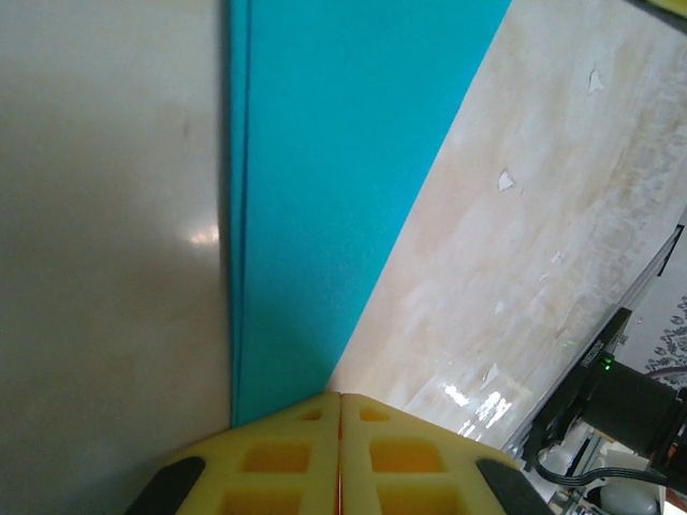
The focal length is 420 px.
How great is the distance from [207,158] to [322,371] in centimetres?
5.0

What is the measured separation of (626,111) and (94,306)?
196 mm

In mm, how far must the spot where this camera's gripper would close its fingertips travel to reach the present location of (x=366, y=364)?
13

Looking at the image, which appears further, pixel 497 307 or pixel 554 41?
pixel 497 307

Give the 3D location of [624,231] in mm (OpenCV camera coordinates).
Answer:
(182, -19, 265)

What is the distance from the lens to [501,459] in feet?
0.211

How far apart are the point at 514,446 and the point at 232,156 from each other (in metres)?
0.318

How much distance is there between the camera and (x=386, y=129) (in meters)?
0.068

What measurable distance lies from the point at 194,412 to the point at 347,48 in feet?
0.192

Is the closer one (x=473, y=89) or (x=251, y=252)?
(x=251, y=252)

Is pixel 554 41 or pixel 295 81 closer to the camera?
pixel 295 81

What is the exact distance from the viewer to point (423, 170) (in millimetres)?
80

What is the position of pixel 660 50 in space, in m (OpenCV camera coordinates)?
(0.129, -0.083, 0.166)

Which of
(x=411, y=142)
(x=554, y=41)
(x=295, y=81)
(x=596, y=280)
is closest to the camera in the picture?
(x=295, y=81)

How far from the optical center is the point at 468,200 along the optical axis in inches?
4.03

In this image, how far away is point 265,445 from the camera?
0.234ft

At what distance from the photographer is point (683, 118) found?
0.843ft

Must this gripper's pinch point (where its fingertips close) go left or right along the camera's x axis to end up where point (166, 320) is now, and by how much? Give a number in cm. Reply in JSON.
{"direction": "left", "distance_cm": 2.3}

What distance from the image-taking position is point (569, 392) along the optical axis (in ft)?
1.117

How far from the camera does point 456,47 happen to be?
7.1 centimetres

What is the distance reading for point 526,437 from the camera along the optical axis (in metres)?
0.319

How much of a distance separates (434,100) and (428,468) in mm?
63

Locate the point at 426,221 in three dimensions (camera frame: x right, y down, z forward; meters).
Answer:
(0.020, -0.009, 0.093)

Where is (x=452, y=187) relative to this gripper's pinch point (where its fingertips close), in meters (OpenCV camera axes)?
(0.025, -0.051, 0.001)

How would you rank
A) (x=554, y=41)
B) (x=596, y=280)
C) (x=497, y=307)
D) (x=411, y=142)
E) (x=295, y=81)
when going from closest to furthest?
(x=295, y=81) < (x=411, y=142) < (x=554, y=41) < (x=497, y=307) < (x=596, y=280)

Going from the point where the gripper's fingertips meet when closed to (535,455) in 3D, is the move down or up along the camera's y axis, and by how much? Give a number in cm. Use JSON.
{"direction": "down", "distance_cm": 11.8}
